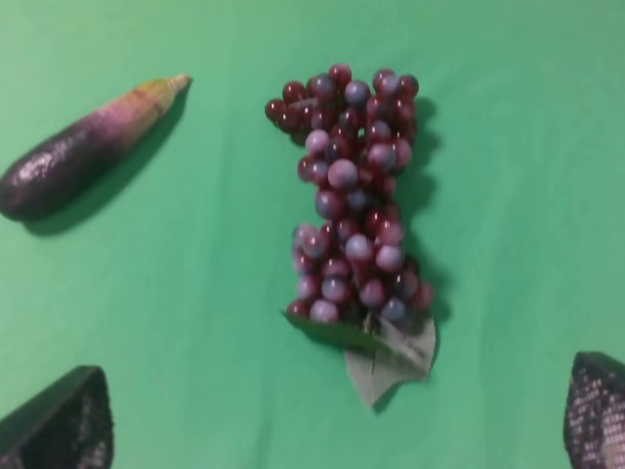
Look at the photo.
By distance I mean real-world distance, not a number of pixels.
[request] Give an estimate of the distance between the spot at (185, 281) and the spot at (437, 218). Roughly is fine. Say it as you would aloud.
[reply] eighteen centimetres
[request] what depth is the grapes at (352, 200) at
Roughly is fine. Say it as you would aloud.
[reply] thirty-seven centimetres
[request] From where this photo was taken, how far away is the eggplant at (86, 149)? Roughly is fine. Say it as you would aloud.
[reply] forty-three centimetres
[request] Depth estimate for the spot at (112, 143), please. Roughly is fine. Say it as you would aloud.
[reply] forty-four centimetres
[request] Find the real distance, not the image one, between the eggplant at (86, 149) and the grapes at (352, 200). Roughly is fine. Say it as you would aloud.
[reply] twenty centimetres
[request] If I drew a straight line from the spot at (307, 218) to the spot at (112, 143), how long would it be? Roughly is fine. Say it as you would aloud.
[reply] fifteen centimetres
[request] How far from the camera would you say the spot at (437, 218) is? Roughly is fine. Say it as you would aloud.
[reply] forty-two centimetres
